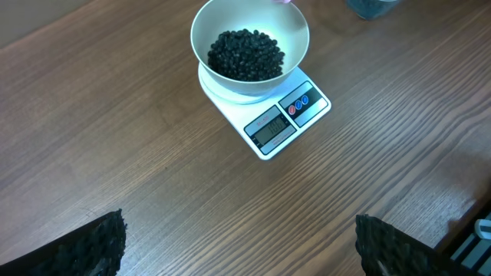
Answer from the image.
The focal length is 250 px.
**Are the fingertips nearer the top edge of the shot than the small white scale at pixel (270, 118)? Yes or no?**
No.

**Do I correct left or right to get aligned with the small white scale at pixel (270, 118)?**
Confirmed: right.

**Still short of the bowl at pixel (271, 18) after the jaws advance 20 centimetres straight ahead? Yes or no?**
yes

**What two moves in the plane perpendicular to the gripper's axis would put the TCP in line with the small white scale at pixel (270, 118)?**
Move the gripper 38 millimetres to the right and 72 millimetres down.

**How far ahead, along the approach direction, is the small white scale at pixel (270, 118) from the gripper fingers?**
About 297 millimetres, forward only.

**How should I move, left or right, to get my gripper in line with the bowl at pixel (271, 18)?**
Right for the bowl at pixel (271, 18).

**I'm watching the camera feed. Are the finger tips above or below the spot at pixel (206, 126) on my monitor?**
In the camera image, the finger tips are below the spot at pixel (206, 126).

